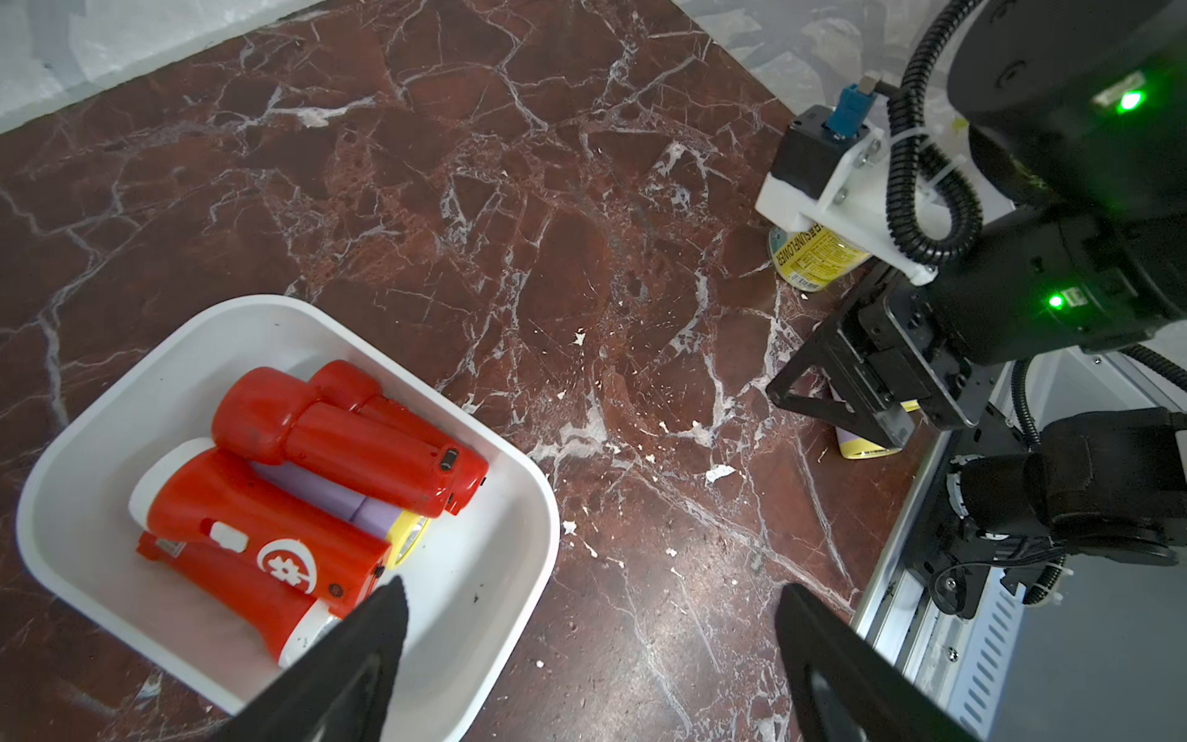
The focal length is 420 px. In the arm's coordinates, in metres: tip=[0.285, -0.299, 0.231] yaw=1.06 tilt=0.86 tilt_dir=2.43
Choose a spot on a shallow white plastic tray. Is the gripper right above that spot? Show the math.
Shallow white plastic tray: at (484, 552)
Where the gripper would land: (524, 562)
Error right in the image: about -0.025 m
Error up in the image: about 0.004 m
Image right, in the arm's axes = (cos(yaw), sin(yaw)) = (cos(1.06), sin(1.06)) = (0.489, 0.872)
Image up, in the arm's axes = (-sin(yaw), cos(yaw)) = (-0.872, 0.489)
Move = error right * image right + error up * image up = -0.025 * (0.489, 0.872) + 0.004 * (-0.872, 0.489) = (-0.016, -0.020) m
Goal = tip + move = (0.285, -0.299) + (-0.016, -0.020) = (0.269, -0.319) m
Length of the move = sqrt((-0.016)^2 + (-0.020)^2) = 0.026 m
Lined up (within 0.02 m)? 0.026 >= 0.02, so no
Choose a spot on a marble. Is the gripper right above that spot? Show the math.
Marble: at (484, 174)
Where the gripper would land: (524, 562)
Error right in the image: about -0.052 m
Error up in the image: about 0.308 m
Image right, in the arm's axes = (cos(yaw), sin(yaw)) = (cos(1.06), sin(1.06)) = (0.489, 0.872)
Image up, in the arm's axes = (-sin(yaw), cos(yaw)) = (-0.872, 0.489)
Move = error right * image right + error up * image up = -0.052 * (0.489, 0.872) + 0.308 * (-0.872, 0.489) = (-0.294, 0.105) m
Goal = tip + move = (0.285, -0.299) + (-0.294, 0.105) = (-0.009, -0.194) m
Length of the move = sqrt((-0.294)^2 + 0.105^2) = 0.312 m
Lined up (within 0.02 m)? 0.312 >= 0.02, so no
